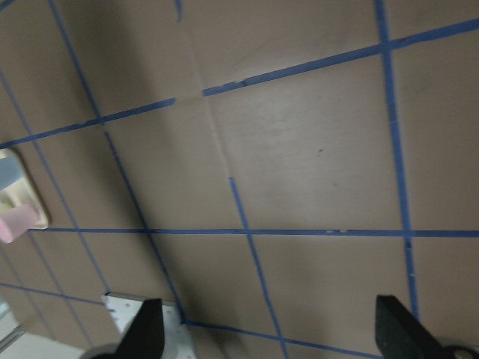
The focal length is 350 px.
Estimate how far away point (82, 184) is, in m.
0.743
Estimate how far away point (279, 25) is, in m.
0.410
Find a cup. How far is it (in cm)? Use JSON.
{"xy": [19, 218], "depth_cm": 84.6}
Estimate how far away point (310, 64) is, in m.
0.414
